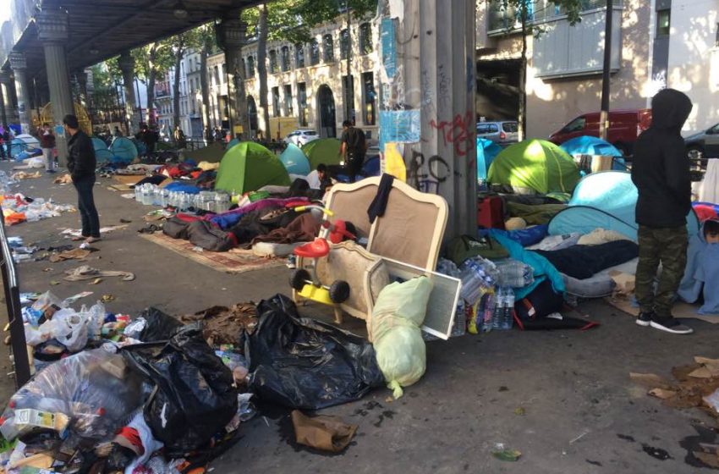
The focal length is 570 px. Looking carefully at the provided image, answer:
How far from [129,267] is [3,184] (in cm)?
1233

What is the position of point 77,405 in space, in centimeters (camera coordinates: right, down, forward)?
(-160, 96, 324)

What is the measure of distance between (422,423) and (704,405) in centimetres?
170

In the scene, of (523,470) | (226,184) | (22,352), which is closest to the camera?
(523,470)

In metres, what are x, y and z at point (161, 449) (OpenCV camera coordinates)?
(-1.08, 1.15, 3.10)

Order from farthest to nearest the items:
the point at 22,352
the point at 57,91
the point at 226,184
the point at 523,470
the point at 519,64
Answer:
the point at 519,64
the point at 57,91
the point at 226,184
the point at 22,352
the point at 523,470

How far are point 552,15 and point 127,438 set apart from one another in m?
28.7

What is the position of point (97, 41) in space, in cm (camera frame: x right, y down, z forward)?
(-1266, -947, 2752)

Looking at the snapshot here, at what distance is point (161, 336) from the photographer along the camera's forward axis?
4.45m

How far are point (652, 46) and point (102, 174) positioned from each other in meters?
22.6

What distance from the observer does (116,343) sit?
14.5 feet

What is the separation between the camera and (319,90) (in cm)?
4434

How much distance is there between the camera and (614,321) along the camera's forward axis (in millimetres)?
4906

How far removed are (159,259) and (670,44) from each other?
75.1ft

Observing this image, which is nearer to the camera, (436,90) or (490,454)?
(490,454)

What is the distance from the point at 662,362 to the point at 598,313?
105 cm

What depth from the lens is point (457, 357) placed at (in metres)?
4.36

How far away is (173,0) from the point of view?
701 inches

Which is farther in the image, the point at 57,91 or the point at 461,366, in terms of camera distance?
the point at 57,91

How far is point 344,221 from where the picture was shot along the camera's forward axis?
5.63 meters

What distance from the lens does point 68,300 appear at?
6.00 metres

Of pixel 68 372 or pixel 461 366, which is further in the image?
pixel 461 366

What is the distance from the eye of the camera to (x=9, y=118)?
49.6 meters
